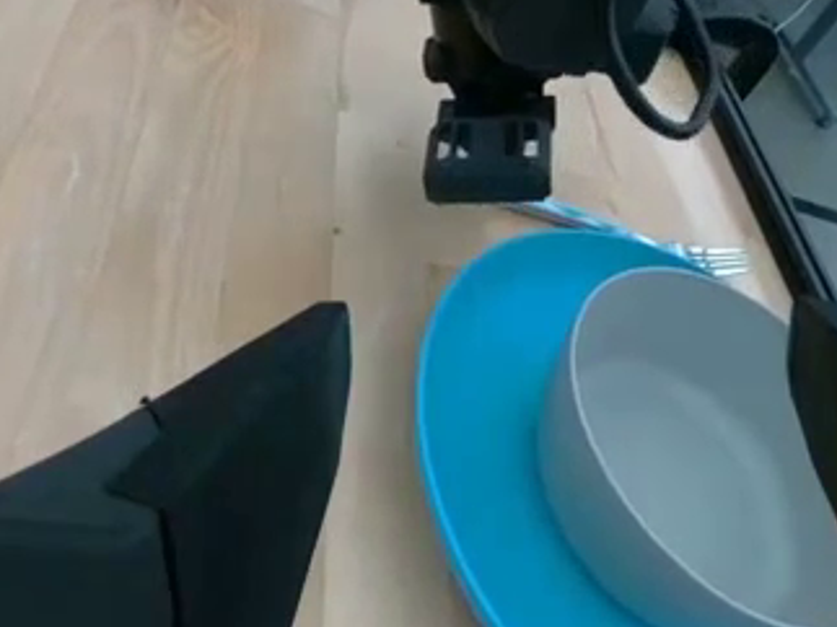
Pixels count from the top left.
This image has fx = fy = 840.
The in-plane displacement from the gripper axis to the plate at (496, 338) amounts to 0.2 in left and 5.4 in down.
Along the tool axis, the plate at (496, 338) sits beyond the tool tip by 9.1 in.
